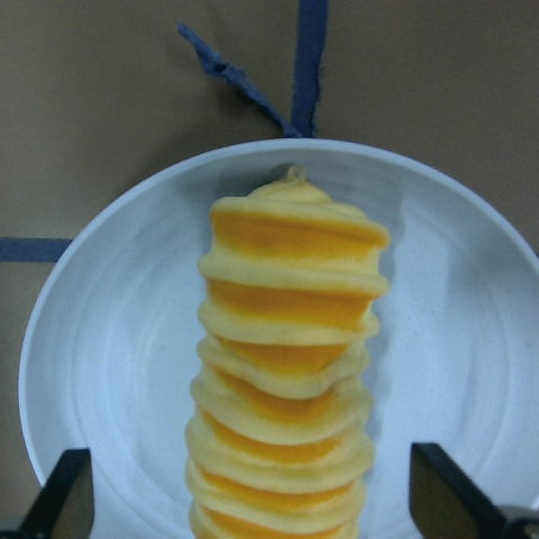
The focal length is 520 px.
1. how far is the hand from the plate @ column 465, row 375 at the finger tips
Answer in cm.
Approximately 11.4 cm.
